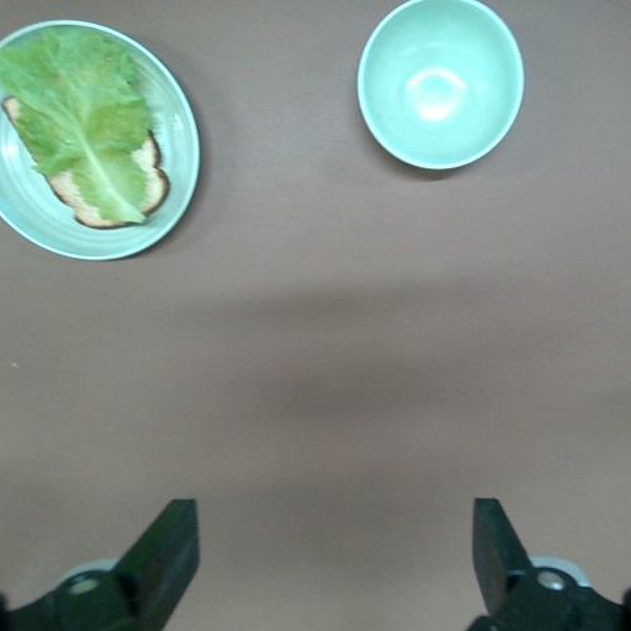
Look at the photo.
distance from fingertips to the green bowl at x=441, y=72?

407 millimeters in a straight line.

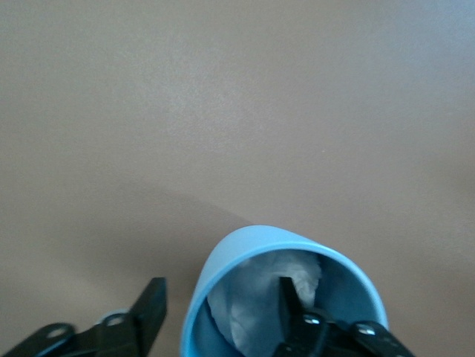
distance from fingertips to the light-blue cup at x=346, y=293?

73 millimeters in a straight line.

